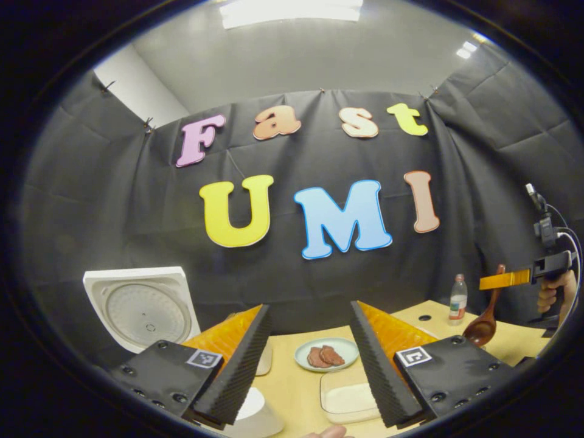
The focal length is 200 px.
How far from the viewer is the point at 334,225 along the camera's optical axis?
2.505ft

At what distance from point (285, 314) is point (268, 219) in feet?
1.554

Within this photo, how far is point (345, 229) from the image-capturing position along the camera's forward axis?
0.759m

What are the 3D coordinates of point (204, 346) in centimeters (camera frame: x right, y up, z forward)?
(-5.3, -8.2, 8.0)

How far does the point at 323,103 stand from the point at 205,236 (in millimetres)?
995

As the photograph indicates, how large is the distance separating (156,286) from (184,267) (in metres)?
0.528

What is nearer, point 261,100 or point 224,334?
point 224,334

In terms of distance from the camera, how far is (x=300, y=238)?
0.781 metres

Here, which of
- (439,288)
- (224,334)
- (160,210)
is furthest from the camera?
(160,210)

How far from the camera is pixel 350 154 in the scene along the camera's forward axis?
0.821 meters

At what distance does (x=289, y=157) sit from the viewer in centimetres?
84.9

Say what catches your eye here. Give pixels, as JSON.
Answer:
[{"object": "wooden spoon", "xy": [485, 319]}]

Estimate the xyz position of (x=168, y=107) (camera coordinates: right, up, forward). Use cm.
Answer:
(-155.4, 154.3, 165.0)

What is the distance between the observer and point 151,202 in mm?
845

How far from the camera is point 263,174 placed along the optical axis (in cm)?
84.6

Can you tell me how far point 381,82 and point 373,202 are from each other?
2.204 m

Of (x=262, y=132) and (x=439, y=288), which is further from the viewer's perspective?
(x=262, y=132)

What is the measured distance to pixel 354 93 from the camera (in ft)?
2.940
